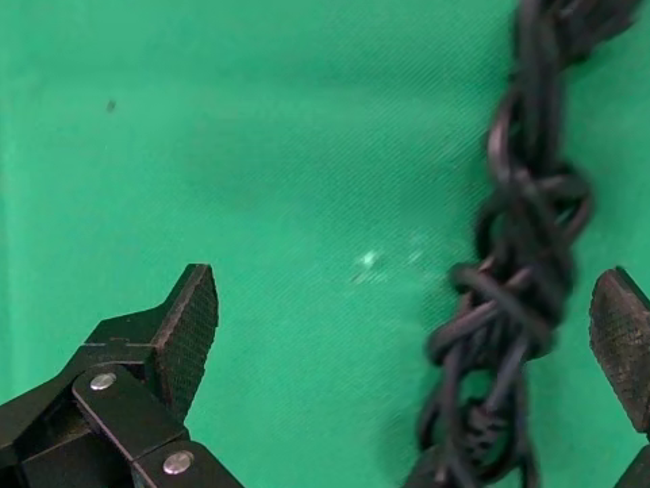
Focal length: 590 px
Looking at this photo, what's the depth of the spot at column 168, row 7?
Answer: 219 mm
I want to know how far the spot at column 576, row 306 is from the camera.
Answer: 206 mm
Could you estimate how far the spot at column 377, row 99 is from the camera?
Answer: 209 mm
